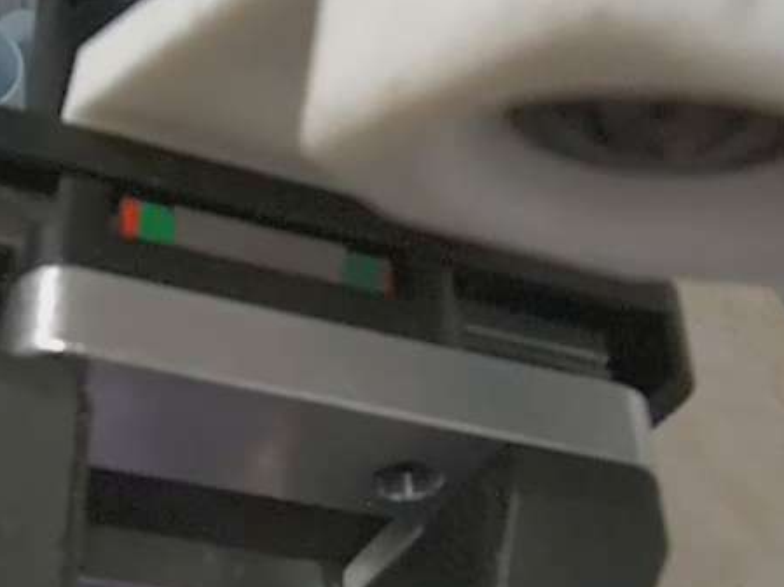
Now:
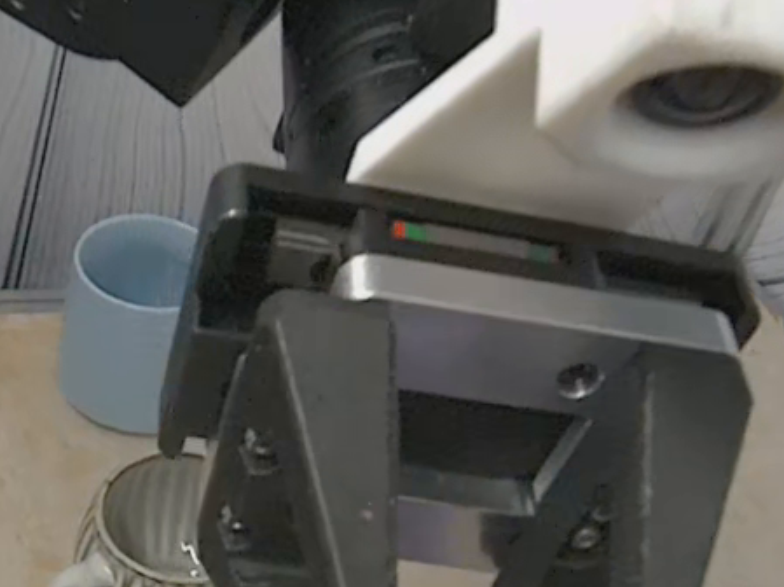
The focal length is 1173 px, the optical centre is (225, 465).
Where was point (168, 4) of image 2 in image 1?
moved
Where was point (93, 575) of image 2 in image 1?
out of view
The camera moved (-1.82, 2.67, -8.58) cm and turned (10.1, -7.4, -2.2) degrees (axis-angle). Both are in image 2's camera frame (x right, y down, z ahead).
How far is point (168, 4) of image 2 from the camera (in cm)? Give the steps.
Match in image 1: it moved, so can't triangulate
Estimated depth ≈ 27.0 cm
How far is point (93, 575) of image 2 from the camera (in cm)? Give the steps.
Match in image 1: out of view, so can't triangulate
Estimated depth ≈ 54.6 cm
